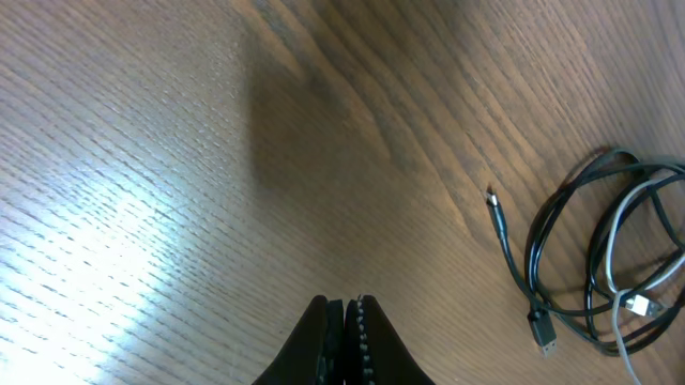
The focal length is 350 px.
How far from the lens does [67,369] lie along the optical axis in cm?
16.2

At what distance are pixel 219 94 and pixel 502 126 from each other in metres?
0.163

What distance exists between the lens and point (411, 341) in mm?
224

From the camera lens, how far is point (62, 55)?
0.137 m

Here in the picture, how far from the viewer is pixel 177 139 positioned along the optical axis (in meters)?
0.157

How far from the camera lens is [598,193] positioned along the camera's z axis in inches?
9.93

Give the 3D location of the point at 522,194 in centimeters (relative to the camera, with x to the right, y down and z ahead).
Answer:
(11.7, 0.0, 22.9)

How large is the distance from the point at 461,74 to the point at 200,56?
0.137 meters

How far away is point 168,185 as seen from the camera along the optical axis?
16.0 centimetres

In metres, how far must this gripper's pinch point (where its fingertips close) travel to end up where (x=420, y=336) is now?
0.152

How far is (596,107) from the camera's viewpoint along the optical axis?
234 millimetres

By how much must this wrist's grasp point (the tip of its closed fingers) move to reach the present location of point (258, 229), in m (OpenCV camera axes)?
(-0.043, -0.015, 0.082)

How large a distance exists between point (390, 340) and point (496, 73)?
0.607 feet

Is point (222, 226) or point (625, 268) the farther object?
point (625, 268)

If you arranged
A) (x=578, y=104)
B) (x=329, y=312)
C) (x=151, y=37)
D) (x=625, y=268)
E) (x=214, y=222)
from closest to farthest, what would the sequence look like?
(x=329, y=312)
(x=151, y=37)
(x=214, y=222)
(x=578, y=104)
(x=625, y=268)

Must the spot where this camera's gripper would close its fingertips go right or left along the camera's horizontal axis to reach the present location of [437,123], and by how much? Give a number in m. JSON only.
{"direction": "right", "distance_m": 0.053}

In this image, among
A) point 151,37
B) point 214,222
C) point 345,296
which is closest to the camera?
point 151,37

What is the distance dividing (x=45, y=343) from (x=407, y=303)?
7.29 inches

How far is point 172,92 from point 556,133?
0.227 m

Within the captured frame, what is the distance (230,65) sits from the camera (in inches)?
6.20

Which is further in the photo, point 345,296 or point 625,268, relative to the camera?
point 625,268

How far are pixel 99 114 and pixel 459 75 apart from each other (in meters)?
0.179

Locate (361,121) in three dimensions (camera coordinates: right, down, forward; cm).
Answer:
(0.8, -3.8, 18.3)

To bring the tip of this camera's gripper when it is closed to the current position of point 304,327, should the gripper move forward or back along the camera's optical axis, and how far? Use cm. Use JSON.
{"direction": "back", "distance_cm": 2.2}

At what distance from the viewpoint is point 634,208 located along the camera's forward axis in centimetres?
26.7

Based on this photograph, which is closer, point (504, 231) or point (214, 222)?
point (214, 222)

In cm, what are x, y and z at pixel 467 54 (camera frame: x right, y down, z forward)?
(6.8, -7.8, 19.4)
